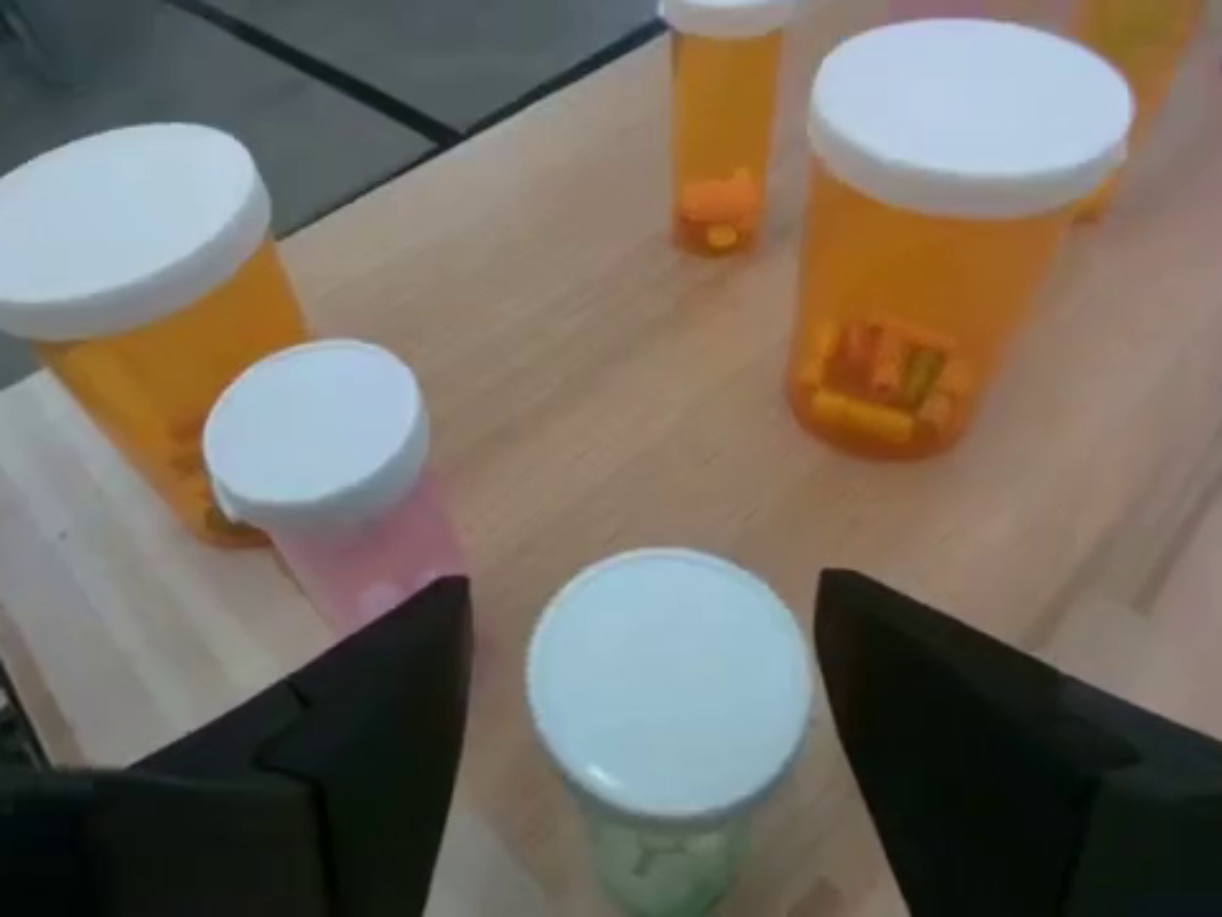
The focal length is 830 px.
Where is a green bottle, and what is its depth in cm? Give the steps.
Pixel: (663, 727)
Edges: (538, 732), (805, 732)
Size in pixels = 805 − 538 = 267 px
Physical size ≈ 2.3 cm
Distance from the camera = focal length × physical size / size in pixels = 830 × 2.3 / 267 = 7.1 cm
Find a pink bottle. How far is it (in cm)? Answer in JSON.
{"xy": [337, 485], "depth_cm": 9.3}
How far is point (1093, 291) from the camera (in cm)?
18.7
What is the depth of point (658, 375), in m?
0.180
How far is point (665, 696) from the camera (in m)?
0.073
